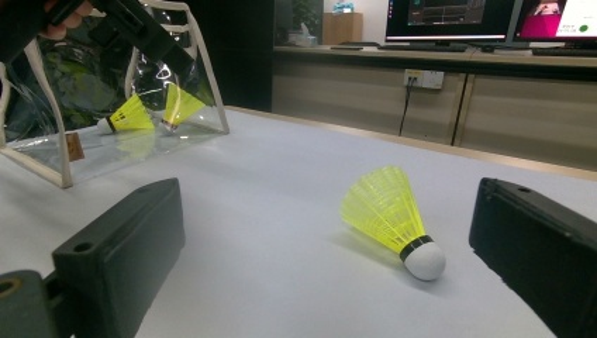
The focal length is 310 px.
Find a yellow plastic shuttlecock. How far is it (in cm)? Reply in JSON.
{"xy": [378, 209], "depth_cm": 23.6}
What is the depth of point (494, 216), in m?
0.077
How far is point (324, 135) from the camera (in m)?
0.504
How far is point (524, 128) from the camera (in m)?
1.148
